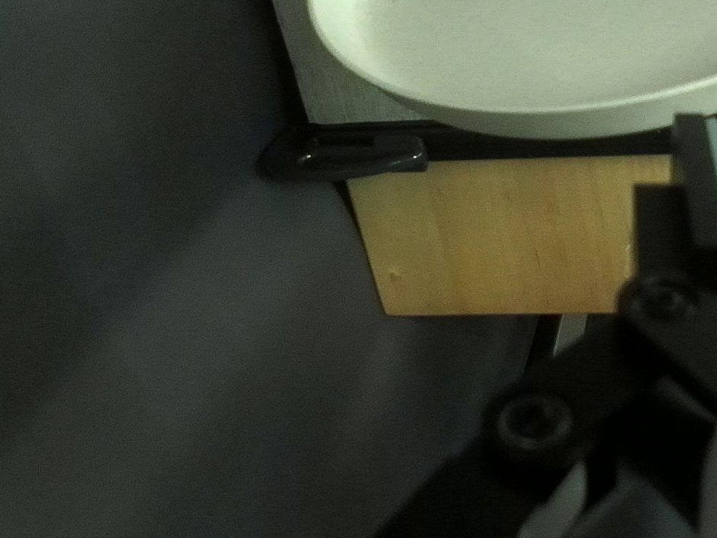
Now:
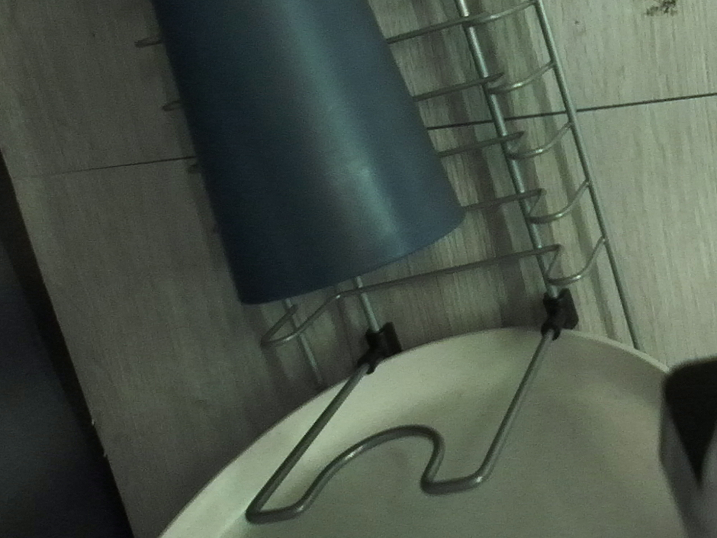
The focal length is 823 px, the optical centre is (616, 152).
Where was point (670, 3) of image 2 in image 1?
out of view
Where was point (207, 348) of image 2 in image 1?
out of view
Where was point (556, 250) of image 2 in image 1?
out of view
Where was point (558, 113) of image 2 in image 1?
out of view
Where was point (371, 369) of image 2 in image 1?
out of view
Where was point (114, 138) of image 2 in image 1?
out of view
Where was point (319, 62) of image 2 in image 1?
out of view
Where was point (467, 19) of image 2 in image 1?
out of view
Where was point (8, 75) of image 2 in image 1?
out of view
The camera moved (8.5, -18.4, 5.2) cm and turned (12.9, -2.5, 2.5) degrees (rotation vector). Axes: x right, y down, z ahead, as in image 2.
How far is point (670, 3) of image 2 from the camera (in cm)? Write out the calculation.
Match in image 1: out of view, so can't triangulate
Estimated depth ~ 34.0 cm
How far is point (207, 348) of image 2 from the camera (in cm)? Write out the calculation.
Match in image 1: out of view, so can't triangulate
Estimated depth ~ 41.8 cm
